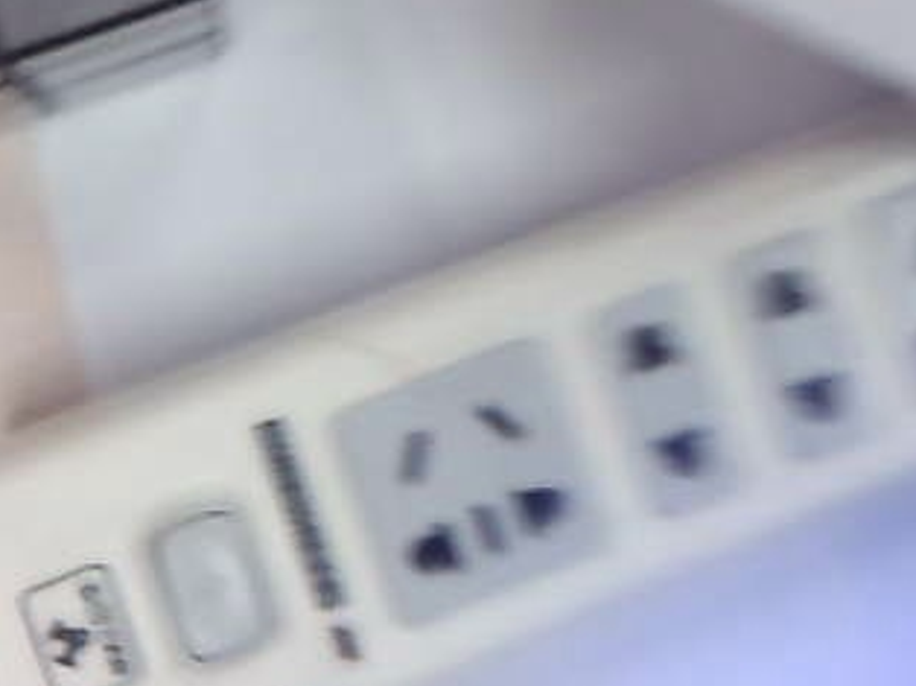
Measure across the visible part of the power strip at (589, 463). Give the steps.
True span ≈ 5.4 cm
Edges: (502, 253), (638, 582)
Span in the image = √((638 - 502)² + (582 - 253)²) = 356 px
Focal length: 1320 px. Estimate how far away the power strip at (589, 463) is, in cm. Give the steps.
Depth = focal length × true span / span in the image = 1320 × 5.4 / 356 = 20.0 cm
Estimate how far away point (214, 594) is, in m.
0.19
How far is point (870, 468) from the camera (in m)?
0.21
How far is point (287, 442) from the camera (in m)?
0.19
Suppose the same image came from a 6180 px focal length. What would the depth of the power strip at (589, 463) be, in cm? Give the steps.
Depth = focal length × true span / span in the image = 6180 × 5.4 / 356 = 93.7 cm
